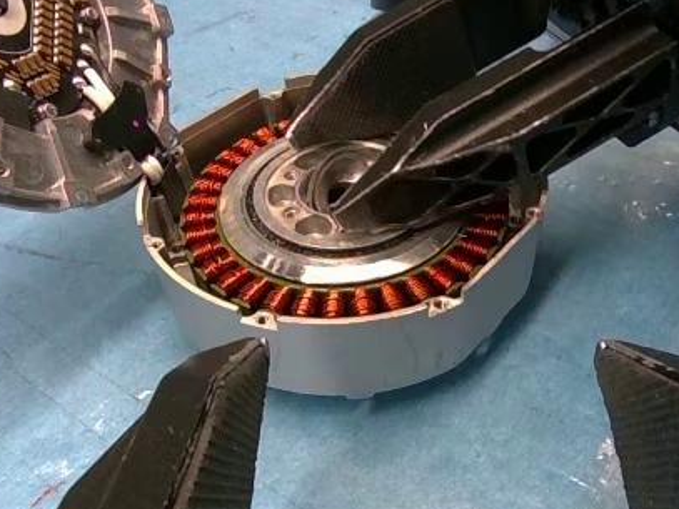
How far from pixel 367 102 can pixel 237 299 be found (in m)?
0.061

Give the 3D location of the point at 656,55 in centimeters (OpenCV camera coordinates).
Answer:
(6.1, -3.8, 12.5)

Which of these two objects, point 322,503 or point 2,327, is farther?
point 2,327

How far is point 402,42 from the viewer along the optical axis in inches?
6.22

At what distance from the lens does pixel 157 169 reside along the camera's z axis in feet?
0.524

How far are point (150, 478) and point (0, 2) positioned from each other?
119mm

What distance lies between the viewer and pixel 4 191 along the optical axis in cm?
12.6

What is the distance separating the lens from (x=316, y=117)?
0.533 feet

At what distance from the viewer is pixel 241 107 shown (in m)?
0.181

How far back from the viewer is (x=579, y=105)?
126 millimetres

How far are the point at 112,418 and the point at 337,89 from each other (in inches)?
3.67

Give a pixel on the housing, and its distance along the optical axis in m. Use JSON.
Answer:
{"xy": [344, 344], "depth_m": 0.125}

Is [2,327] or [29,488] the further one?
[2,327]

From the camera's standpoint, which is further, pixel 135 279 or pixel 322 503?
pixel 135 279

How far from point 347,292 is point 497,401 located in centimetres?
4.4

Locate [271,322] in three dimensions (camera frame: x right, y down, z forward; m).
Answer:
(-0.013, 0.013, 0.125)

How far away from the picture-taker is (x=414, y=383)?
0.452 ft

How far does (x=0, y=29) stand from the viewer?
0.142m
